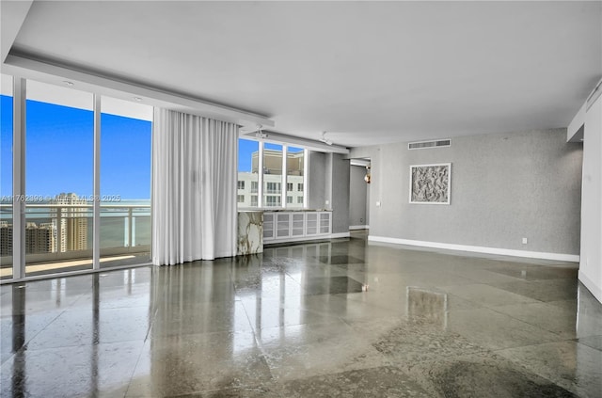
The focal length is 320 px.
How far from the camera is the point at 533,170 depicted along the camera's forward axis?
7676mm

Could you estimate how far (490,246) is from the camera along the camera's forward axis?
824cm

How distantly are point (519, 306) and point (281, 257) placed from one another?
4.46 m

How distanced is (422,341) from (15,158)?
582cm

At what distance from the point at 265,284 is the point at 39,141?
14.2 feet

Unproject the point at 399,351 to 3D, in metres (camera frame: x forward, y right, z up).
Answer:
(2.71, 0.83, -1.29)

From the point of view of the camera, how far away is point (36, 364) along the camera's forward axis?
243 centimetres

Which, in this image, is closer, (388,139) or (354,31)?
(354,31)

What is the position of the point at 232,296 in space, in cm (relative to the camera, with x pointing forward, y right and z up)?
(418, -89, -128)

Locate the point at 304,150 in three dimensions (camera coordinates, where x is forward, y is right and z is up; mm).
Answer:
(10766, 111, 1645)

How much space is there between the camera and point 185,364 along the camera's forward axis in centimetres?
246

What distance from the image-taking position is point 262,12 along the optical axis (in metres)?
2.95

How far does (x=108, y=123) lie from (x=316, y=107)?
3895mm

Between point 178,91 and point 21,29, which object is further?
point 178,91

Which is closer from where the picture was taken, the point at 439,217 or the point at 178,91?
the point at 178,91

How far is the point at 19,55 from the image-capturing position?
385cm

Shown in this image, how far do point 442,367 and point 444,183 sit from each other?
7439 mm

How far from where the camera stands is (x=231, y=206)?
7.05m

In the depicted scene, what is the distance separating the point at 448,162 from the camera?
29.5 feet

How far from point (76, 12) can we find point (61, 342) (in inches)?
118

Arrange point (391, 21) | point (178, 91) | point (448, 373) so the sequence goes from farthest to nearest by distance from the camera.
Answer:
point (178, 91) > point (391, 21) > point (448, 373)

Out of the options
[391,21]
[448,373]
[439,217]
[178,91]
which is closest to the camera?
[448,373]

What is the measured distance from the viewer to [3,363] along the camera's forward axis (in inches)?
95.2
